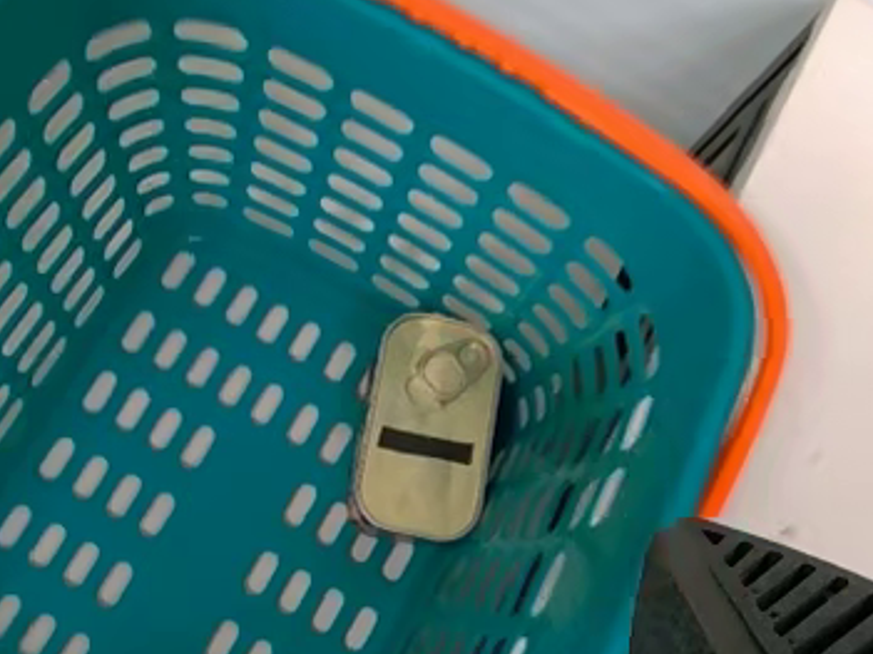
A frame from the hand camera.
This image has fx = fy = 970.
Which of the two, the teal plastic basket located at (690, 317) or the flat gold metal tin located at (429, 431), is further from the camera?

flat gold metal tin

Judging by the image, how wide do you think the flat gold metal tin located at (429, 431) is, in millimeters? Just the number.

58

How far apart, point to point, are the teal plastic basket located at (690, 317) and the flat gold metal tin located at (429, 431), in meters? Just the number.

0.139

